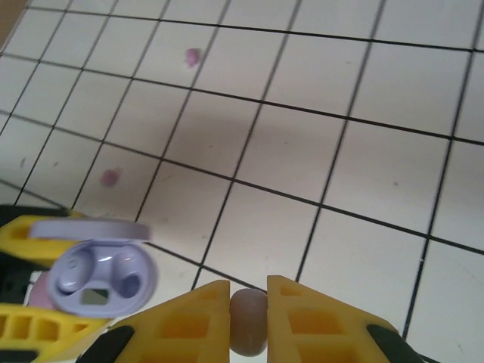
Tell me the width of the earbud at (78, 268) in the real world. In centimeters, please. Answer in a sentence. The earbud at (78, 268) measures 1.5 cm across.
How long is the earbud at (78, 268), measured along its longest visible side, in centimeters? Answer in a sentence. The longest side of the earbud at (78, 268) is approximately 2.4 cm.
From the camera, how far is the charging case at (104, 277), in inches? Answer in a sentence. The z-distance from the camera to the charging case at (104, 277) is 6.4 in.
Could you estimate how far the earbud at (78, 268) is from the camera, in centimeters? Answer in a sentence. Looking through the camera, the earbud at (78, 268) is about 15.9 cm away.
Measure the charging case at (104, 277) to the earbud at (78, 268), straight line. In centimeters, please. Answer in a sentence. The vector from the charging case at (104, 277) to the earbud at (78, 268) has a length of 1.4 cm.
